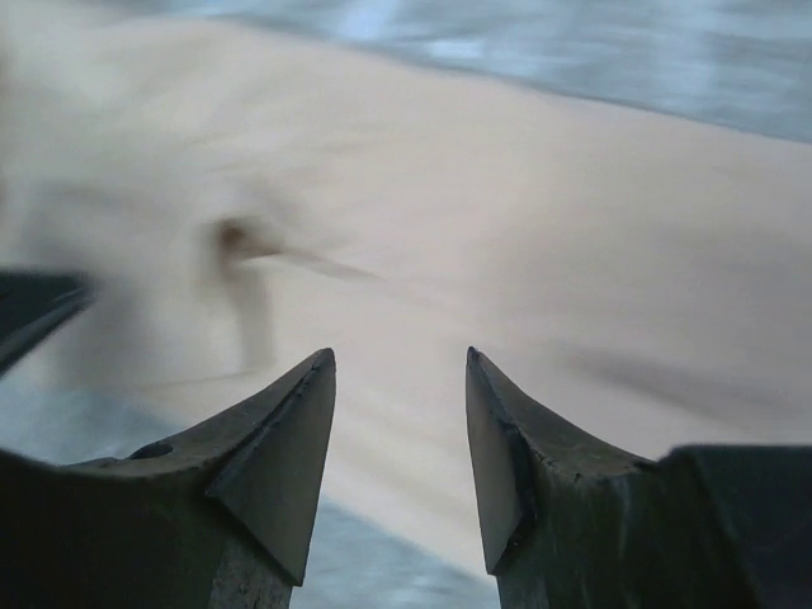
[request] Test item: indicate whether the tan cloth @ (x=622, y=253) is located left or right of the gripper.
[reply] My answer: right.
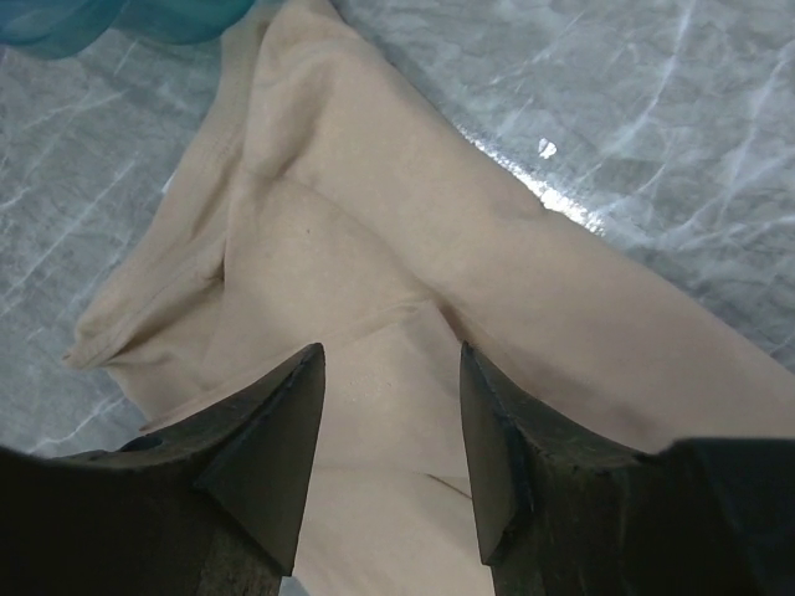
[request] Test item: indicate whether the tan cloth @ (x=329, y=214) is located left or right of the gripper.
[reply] My answer: left.
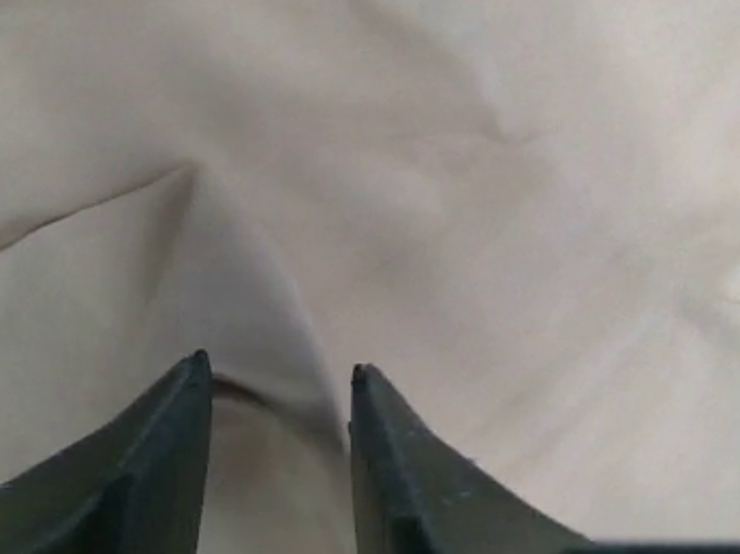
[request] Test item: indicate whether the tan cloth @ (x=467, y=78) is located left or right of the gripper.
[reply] My answer: right.
